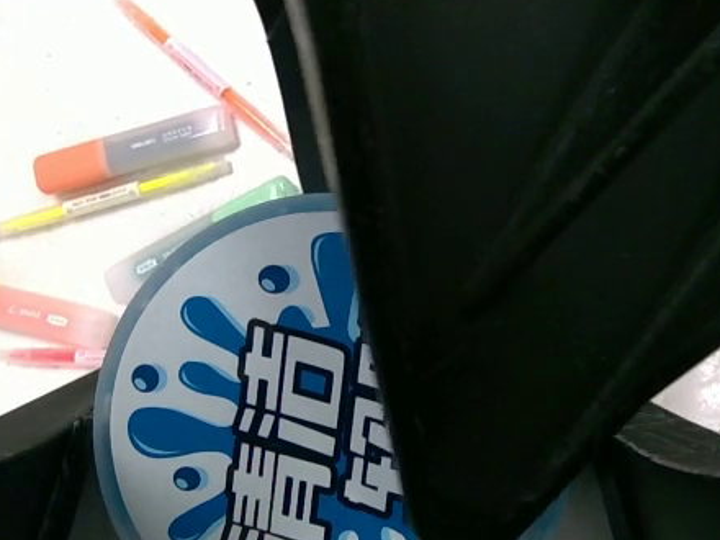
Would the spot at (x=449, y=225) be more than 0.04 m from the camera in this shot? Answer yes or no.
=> yes
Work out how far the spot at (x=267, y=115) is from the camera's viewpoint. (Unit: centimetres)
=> It's about 35.7 cm away.
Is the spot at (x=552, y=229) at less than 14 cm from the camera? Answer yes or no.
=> yes
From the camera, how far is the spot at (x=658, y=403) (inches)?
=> The spot at (x=658, y=403) sits about 12.1 in away.
